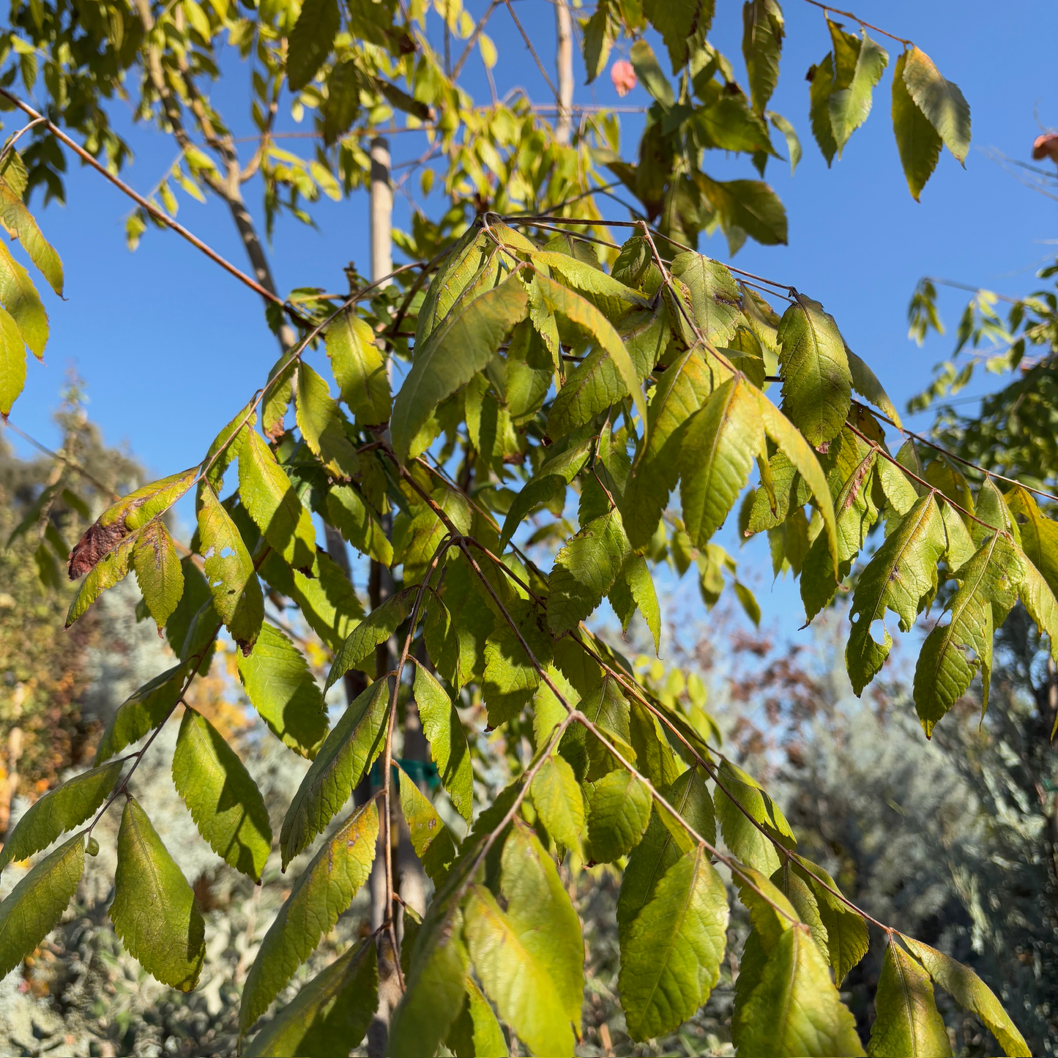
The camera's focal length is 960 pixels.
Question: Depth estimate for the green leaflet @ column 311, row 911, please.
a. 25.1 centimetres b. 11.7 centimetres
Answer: a.

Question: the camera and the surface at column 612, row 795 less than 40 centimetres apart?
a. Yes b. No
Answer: a.

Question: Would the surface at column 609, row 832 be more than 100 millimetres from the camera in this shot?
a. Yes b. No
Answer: a.

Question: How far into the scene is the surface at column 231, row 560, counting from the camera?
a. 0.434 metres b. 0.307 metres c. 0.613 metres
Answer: b.

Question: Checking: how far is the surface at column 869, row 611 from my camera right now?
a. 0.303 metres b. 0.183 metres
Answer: a.

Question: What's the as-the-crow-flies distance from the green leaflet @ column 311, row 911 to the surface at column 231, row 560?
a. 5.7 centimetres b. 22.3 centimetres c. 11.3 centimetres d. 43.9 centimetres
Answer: c.

